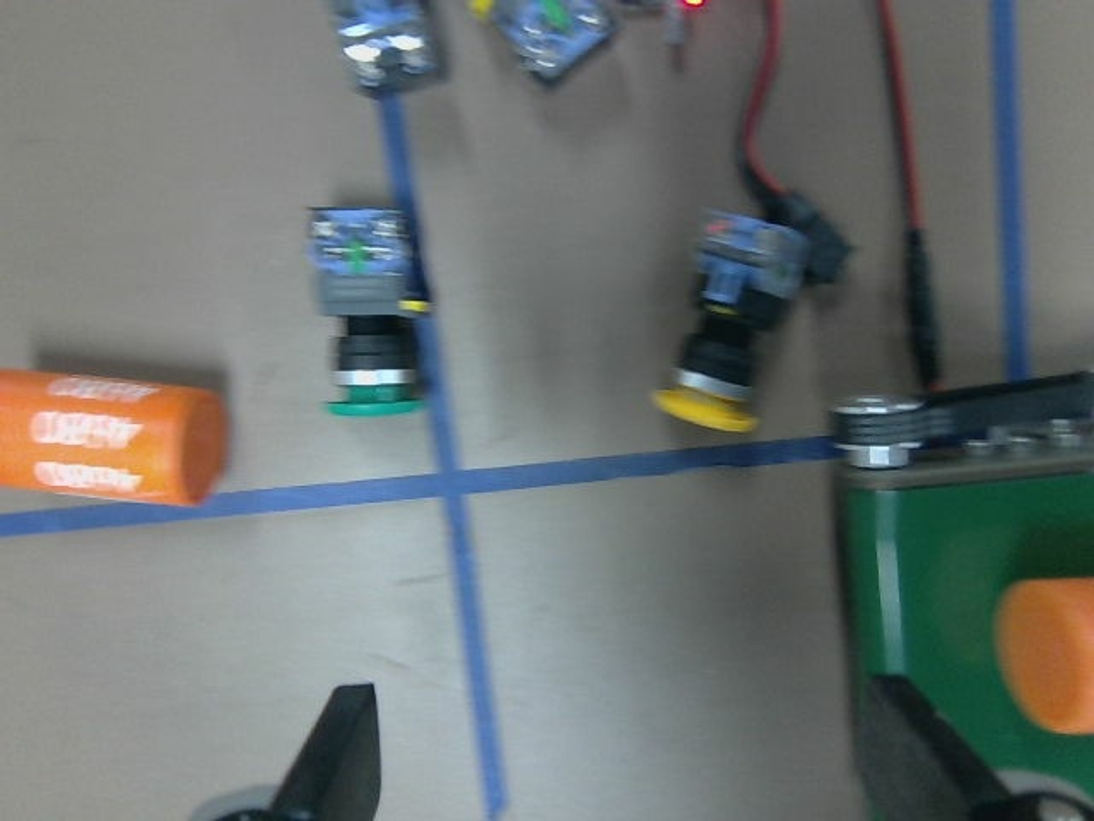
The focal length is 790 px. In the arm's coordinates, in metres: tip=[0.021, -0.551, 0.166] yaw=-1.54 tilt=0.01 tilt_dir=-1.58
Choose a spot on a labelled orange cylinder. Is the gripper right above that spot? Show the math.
Labelled orange cylinder: pixel (99, 437)
Spot straight below the gripper: (580, 502)
Gap right in the image ≈ -0.173 m
Gap up in the image ≈ 0.039 m
Image right, in the arm's axes = (cos(yaw), sin(yaw)) = (cos(-1.54), sin(-1.54)) = (0.031, -1.000)
Image up, in the arm's axes = (-sin(yaw), cos(yaw)) = (1.000, 0.031)
Move = gap right * image right + gap up * image up = -0.173 * (0.031, -1.000) + 0.039 * (1.000, 0.031) = (0.034, 0.174) m
Goal = tip + move = (0.021, -0.551) + (0.034, 0.174) = (0.055, -0.377) m
Length of the move = sqrt(0.034^2 + 0.174^2) = 0.177 m
Lined up (within 0.02 m)? 0.177 >= 0.02, so no
